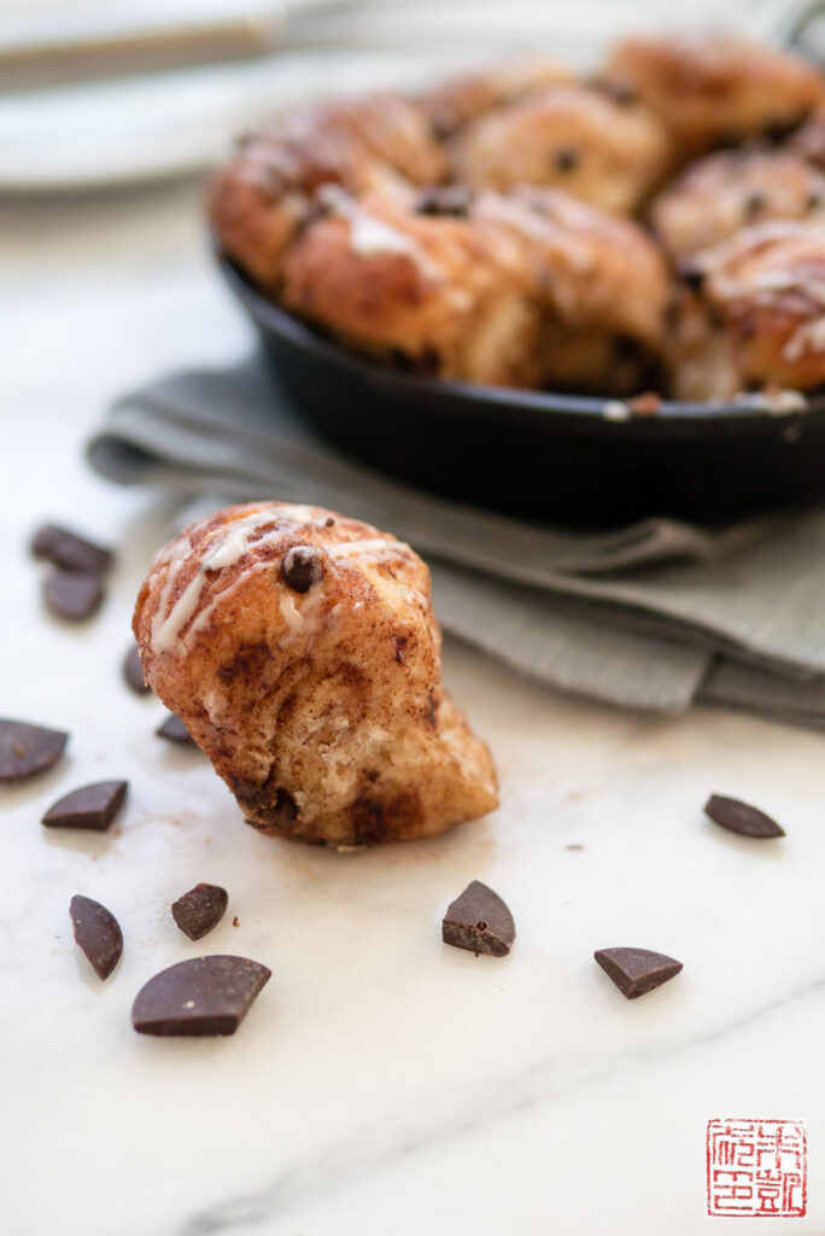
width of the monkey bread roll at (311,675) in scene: 4.4 cm
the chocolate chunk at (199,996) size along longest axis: 2.1 cm
